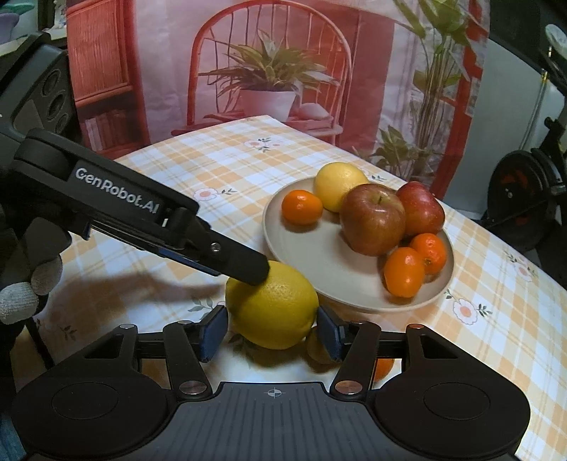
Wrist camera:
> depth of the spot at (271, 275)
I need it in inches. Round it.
6 inches
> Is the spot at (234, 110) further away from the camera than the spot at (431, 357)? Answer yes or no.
Yes
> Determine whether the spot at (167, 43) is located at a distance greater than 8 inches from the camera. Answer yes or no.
Yes
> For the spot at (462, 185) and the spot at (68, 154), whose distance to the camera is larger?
The spot at (462, 185)
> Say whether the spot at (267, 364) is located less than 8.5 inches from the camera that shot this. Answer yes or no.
Yes
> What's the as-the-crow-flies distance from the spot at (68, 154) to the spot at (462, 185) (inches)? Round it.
61 inches
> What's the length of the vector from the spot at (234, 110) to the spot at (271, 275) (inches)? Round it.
24 inches
